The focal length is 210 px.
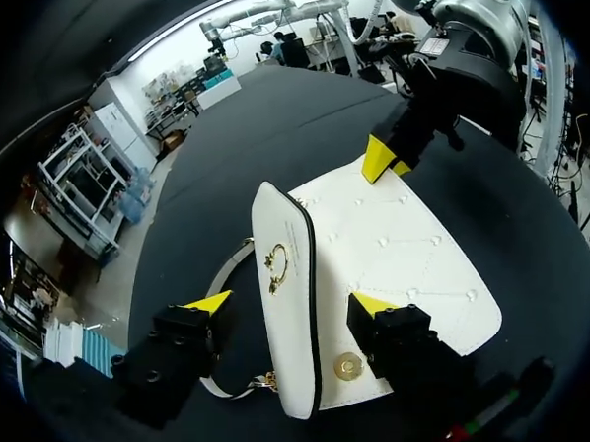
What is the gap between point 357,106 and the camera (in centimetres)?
40.6

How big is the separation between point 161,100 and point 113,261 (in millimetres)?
4335

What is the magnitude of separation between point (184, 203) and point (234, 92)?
1192mm

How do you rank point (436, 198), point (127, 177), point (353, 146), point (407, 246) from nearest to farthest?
point (407, 246) → point (436, 198) → point (353, 146) → point (127, 177)

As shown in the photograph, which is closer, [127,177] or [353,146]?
[353,146]

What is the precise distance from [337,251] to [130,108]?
6069 millimetres

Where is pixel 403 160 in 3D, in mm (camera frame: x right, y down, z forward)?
(98, -55, 166)

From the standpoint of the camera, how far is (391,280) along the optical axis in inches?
5.19

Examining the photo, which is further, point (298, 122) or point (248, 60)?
point (248, 60)

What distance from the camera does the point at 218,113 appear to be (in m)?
0.879

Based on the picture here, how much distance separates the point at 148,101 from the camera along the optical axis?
3.906m

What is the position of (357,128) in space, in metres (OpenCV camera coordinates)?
(0.115, -0.169, 0.345)

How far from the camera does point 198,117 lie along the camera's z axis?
3.578ft

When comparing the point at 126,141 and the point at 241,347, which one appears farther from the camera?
the point at 126,141

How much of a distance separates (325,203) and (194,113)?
5.642 metres

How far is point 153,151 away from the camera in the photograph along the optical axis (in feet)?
13.719

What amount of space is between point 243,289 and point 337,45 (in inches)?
229.59

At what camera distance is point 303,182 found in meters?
0.301

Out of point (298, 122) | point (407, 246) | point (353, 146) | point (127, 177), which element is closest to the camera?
point (407, 246)

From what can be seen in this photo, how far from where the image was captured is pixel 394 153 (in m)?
0.159

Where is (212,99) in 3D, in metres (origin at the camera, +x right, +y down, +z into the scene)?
(-0.581, -0.869, 1.221)

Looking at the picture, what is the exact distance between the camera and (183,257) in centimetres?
29.7

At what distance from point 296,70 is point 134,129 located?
191.91 inches
